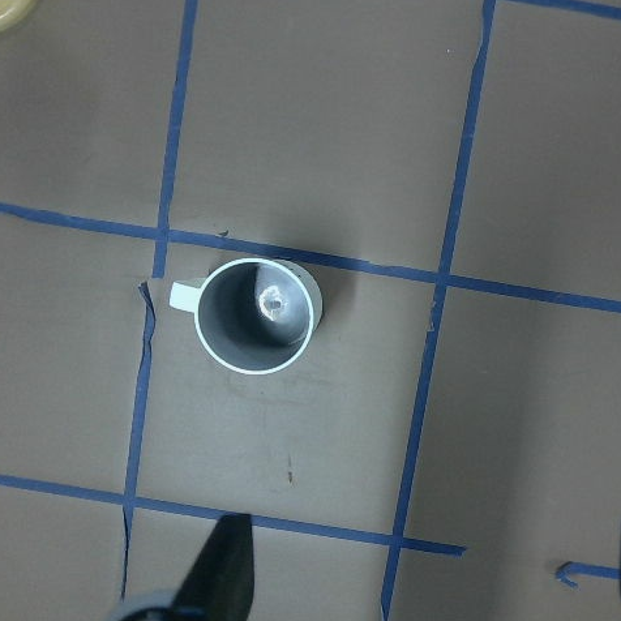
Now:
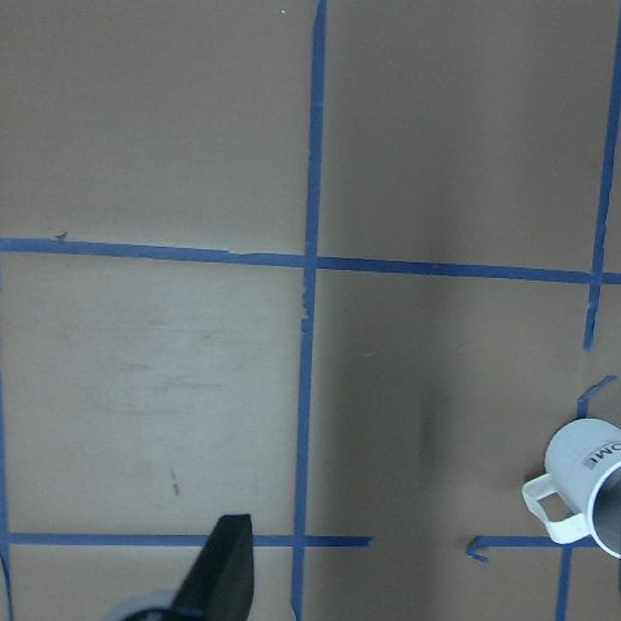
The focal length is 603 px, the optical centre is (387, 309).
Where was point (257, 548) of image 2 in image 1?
[354, 543]
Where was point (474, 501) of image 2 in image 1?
[570, 527]
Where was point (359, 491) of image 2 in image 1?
[460, 501]
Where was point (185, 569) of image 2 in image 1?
[289, 552]
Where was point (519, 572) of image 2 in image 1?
[607, 603]
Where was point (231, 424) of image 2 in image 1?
[349, 422]
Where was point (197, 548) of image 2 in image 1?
[303, 534]
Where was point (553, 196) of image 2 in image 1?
out of view
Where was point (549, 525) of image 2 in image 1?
out of view
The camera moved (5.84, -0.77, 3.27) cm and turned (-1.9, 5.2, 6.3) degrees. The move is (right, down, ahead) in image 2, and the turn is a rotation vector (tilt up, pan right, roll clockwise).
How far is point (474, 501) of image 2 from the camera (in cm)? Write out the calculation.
In image 1: (570, 527)
Lens distortion: small
Corrected for the turn = (570, 527) rotated by (1.9, -5.2, -6.3) degrees = (531, 482)
Parallax in x = 531 - 474 = 57 px
Pixels from centre = 531 - 387 = 144 px
Depth = (focal length * move right - pixels from centre * move ahead) / parallax = (603 * 5.84 - 144 * 3.27) / 57 = (3521.52 - 470.88) / 57 = 3050.64 / 57 = 53.5 cm
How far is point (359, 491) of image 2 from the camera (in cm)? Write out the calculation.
In image 1: (460, 501)
Lens distortion: small
Corrected for the turn = (460, 501) rotated by (1.9, -5.2, -6.3) degrees = (424, 472)
Parallax in x = 424 - 359 = 65 px
Pixels from centre = 424 - 387 = 37 px
Depth = (focal length * move right - pixels from centre * move ahead) / parallax = (603 * 5.84 - 37 * 3.27) / 65 = (3521.52 - 120.99) / 65 = 3400.53 / 65 = 52.3 cm
